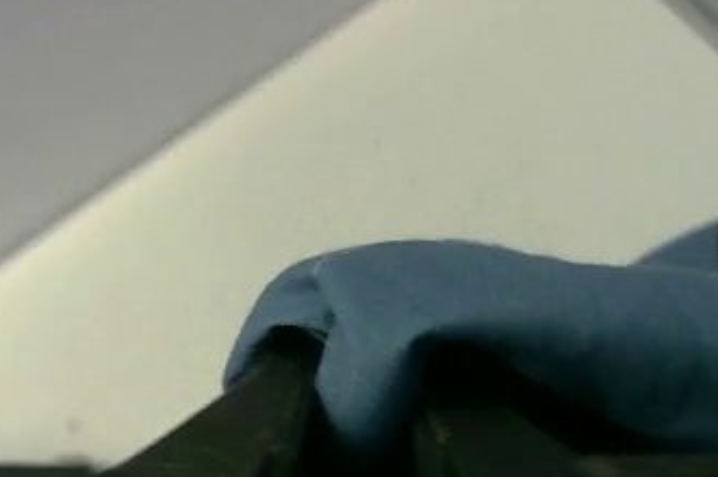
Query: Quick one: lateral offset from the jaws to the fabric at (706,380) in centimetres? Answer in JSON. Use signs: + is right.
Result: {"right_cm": 4.7}
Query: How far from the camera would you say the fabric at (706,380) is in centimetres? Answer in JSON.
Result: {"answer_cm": 10.9}
